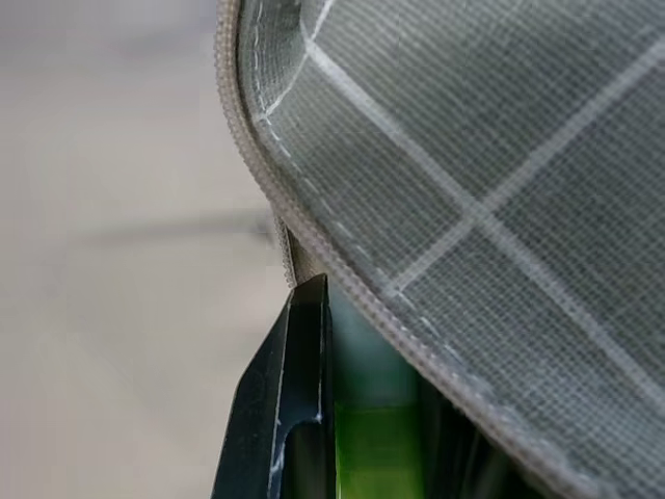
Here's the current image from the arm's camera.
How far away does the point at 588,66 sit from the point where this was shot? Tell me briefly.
5.5 cm or so.
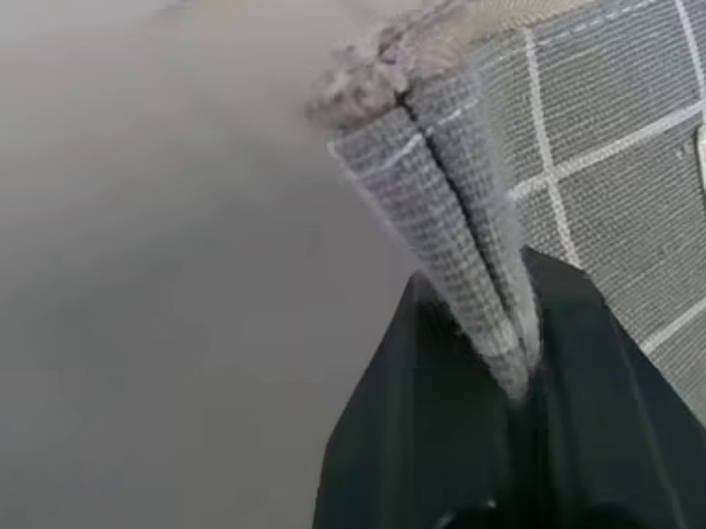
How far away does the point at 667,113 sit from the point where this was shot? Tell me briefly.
11.9 cm or so.
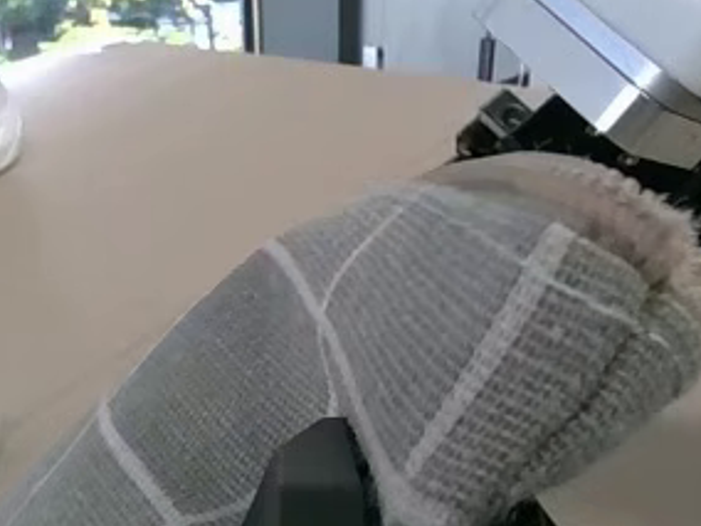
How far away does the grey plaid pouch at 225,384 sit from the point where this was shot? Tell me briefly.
11.8 cm or so.
